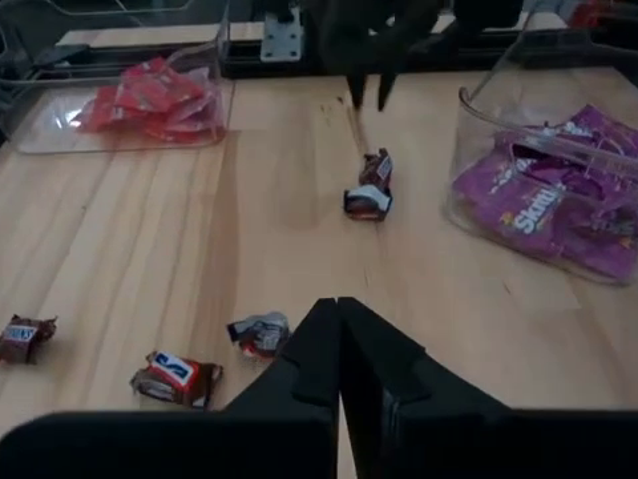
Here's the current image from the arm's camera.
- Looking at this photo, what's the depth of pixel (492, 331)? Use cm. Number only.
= 29.6
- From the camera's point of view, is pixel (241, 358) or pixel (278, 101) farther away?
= pixel (278, 101)
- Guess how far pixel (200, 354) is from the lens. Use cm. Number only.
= 28.0
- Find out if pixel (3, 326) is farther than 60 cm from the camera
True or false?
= false
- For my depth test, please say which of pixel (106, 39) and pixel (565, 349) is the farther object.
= pixel (106, 39)
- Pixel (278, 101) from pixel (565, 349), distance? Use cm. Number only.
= 37.7
